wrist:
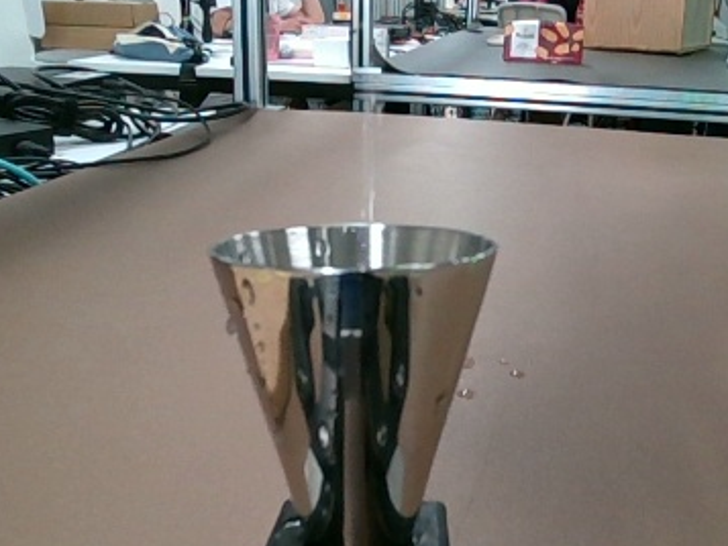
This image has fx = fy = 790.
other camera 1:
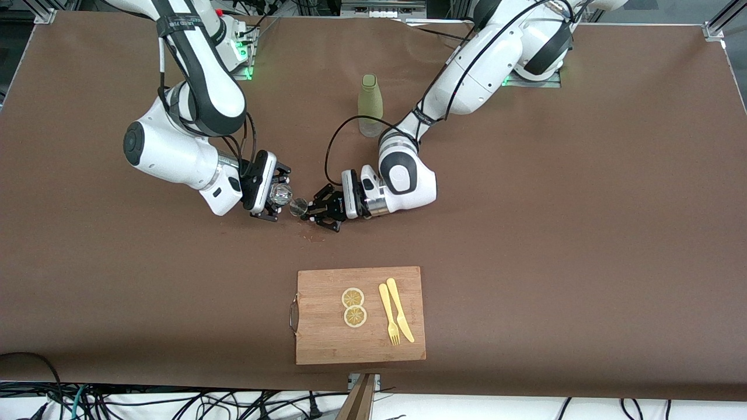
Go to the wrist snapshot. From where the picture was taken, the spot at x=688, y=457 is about 32.9 cm away.
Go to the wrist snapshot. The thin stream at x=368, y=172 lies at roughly 83.2 cm from the camera.
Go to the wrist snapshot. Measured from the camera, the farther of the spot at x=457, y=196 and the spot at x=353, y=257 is the spot at x=457, y=196.
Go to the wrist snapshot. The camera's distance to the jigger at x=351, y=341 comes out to 10.8 cm.
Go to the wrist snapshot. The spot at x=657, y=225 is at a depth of 66.3 cm.
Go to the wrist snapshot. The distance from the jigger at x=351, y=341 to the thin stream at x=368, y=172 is 73.3 cm.
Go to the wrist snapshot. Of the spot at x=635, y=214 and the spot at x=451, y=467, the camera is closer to the spot at x=451, y=467.
